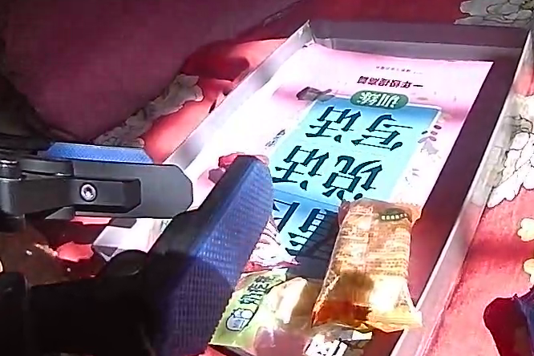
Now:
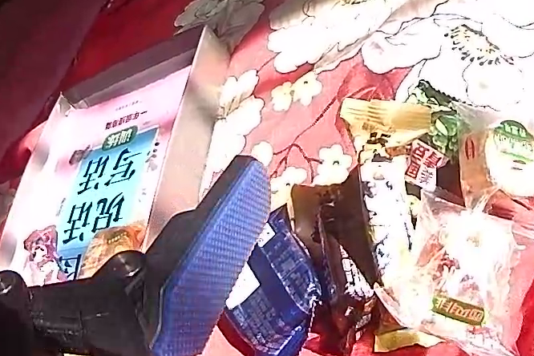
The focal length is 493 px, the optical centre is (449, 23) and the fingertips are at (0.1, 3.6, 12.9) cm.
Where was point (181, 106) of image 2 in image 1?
[490, 103]
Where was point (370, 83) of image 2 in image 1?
out of view
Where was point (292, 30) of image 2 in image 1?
out of view
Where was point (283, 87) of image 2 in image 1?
out of view
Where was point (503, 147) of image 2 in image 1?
out of view
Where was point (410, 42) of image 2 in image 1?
out of view
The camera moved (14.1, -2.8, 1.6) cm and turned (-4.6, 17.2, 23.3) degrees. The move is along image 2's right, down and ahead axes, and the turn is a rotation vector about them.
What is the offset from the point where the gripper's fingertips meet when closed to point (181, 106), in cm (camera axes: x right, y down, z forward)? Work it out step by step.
Same point in image 1: (490, 103)
Lens distortion: too large to triangulate
Depth ≈ 30.0 cm
Right of the camera ≈ -18.4 cm
Down from the camera ≈ 5.7 cm
From the fingertips = (right, down, depth) − fingertips = (-18.4, 5.7, 30.0) − (0.1, 3.6, 12.9) = (-18.5, 2.1, 17.1) cm
Between the fingers? no
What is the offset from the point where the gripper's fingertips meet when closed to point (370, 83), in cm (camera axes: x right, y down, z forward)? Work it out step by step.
Same point in image 1: out of view, so can't triangulate
Depth ≈ 27.6 cm
Right of the camera = (x − centre x) × depth / focal length = (370 − 449) × 27.6 / 493 = -4.4 cm
Down from the camera = (y − centre y) × depth / focal length = (83 − 23) × 27.6 / 493 = 3.4 cm
From the fingertips = (right, down, depth) − fingertips = (-4.4, 3.4, 27.6) − (0.1, 3.6, 12.9) = (-4.5, -0.2, 14.7) cm
Between the fingers? no
